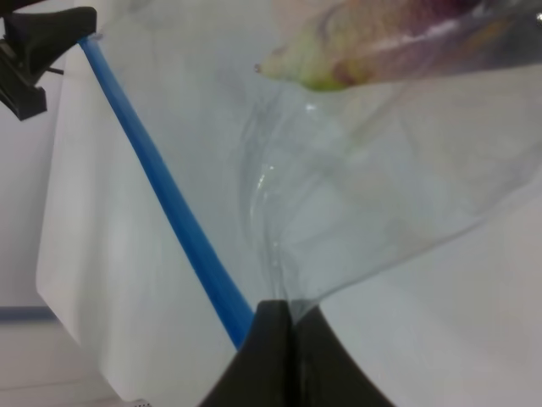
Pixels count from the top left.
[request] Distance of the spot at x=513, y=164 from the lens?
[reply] Looks like 190 millimetres.
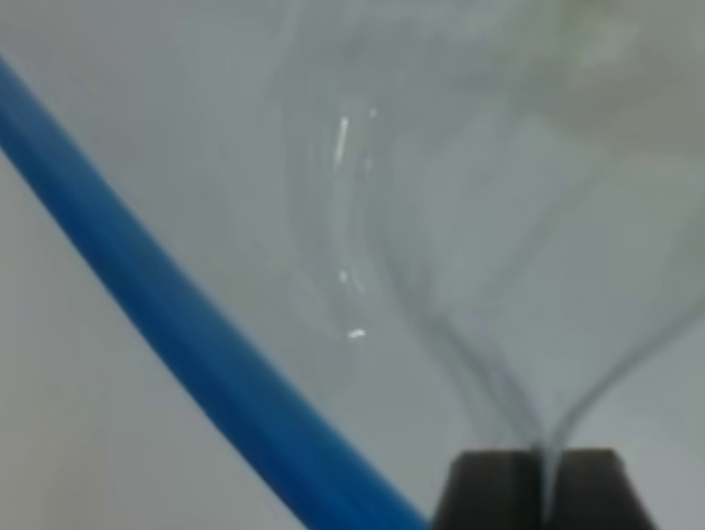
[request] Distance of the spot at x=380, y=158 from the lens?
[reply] Looks like 270 millimetres.
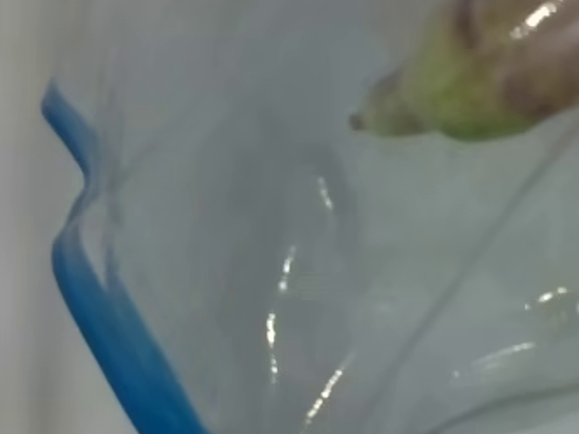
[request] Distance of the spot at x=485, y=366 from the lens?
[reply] Looks like 260 millimetres.
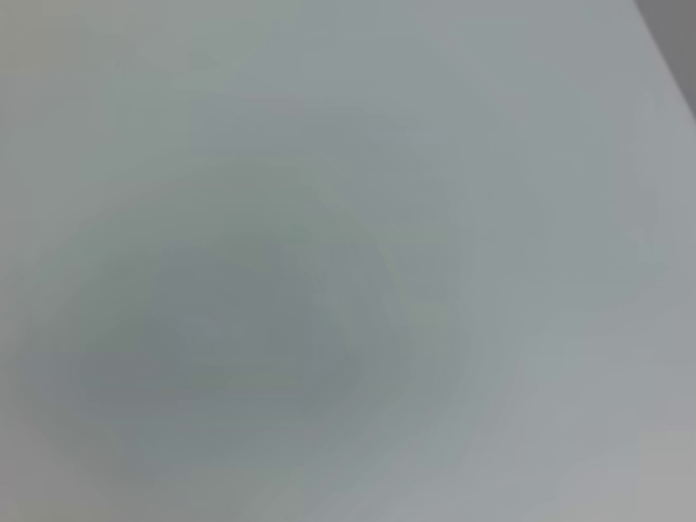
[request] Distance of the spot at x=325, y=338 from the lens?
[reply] Looks like 407 millimetres.
